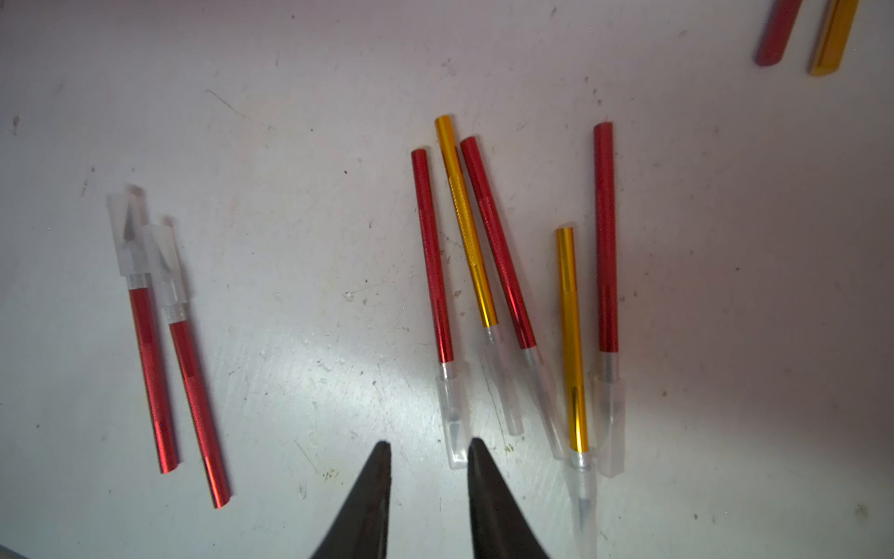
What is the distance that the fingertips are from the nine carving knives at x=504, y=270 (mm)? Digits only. 82
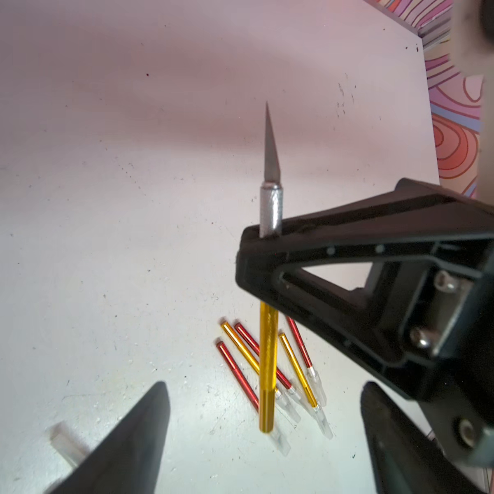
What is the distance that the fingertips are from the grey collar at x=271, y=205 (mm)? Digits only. 63
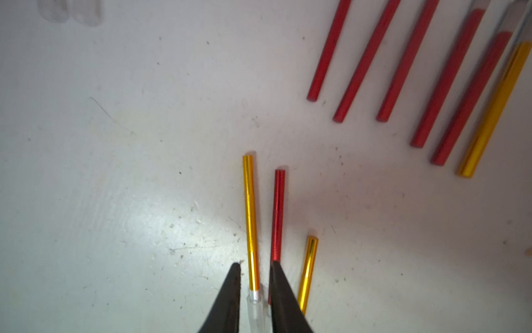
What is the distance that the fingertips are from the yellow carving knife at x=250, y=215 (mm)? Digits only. 47
